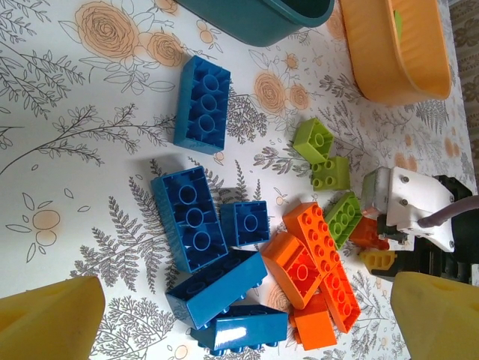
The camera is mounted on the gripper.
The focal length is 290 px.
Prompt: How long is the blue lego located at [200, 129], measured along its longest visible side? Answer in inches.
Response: 2.7 inches

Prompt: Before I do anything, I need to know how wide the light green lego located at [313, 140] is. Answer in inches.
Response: 1.5 inches

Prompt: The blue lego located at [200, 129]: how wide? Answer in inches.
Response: 1.4 inches

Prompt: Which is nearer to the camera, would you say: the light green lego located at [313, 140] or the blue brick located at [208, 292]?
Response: The blue brick

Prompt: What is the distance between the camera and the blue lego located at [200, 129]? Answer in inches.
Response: 8.0 inches

